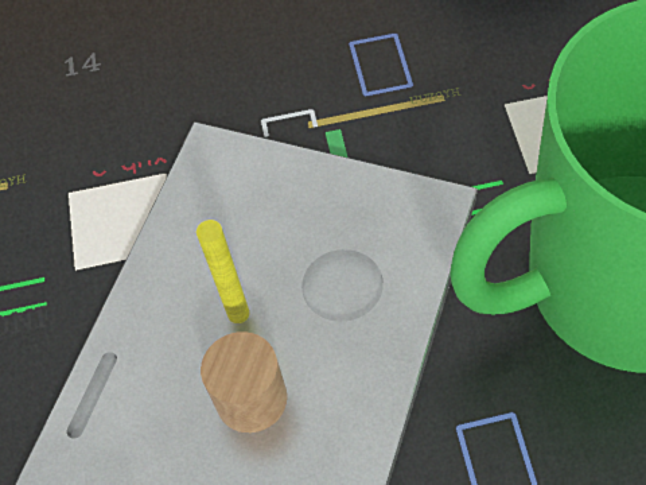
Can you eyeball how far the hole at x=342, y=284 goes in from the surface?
0.004 m.
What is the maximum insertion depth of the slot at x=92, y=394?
0.004 m.
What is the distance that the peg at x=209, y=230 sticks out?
0.053 m.
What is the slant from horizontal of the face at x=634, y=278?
89 degrees.
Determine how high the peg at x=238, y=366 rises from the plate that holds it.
0.025 m.
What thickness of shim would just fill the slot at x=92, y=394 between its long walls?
0.005 m.
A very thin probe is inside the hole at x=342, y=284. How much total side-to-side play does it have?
0.028 m.
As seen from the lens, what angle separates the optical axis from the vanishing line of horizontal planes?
59 degrees.
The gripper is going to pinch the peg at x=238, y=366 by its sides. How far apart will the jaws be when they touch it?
0.023 m.
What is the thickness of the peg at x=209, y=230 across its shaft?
0.007 m.
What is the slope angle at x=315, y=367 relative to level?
0 degrees.
